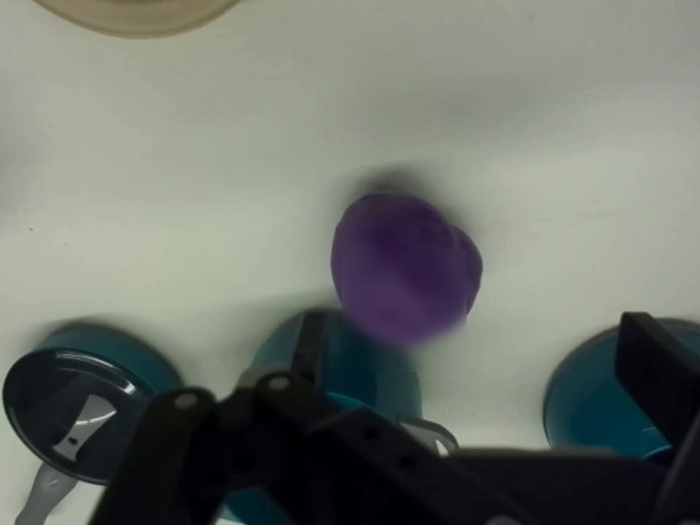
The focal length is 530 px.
From where this photo was taken, how far away is the surface at 18,295? A rough figure will do. Reply in plain English.
From the lens, the surface at 18,295 is about 348 mm away.
From where this photo was taken, how far away is the surface at 152,133? A rough figure will do. Reply in plain English.
From the lens, the surface at 152,133 is about 292 mm away.
From where this photo was taken, how far away is the surface at 618,376? A rough figure will do. Reply in plain English.
From the lens, the surface at 618,376 is about 156 mm away.
From where this photo was taken, how far away is the surface at 144,445? A rough figure will do. Reply in plain English.
From the lens, the surface at 144,445 is about 97 mm away.
From where this photo was taken, how far away is the surface at 109,265? A rough figure will do. Reply in plain English.
From the lens, the surface at 109,265 is about 332 mm away.
From where this photo was taken, how far away is the surface at 316,499? A rough figure will do. Reply in plain English.
From the lens, the surface at 316,499 is about 99 mm away.
Please report the distance between the lens and the surface at 540,417. A rough figure will do. Reply in plain English.
The distance between the lens and the surface at 540,417 is 353 mm.
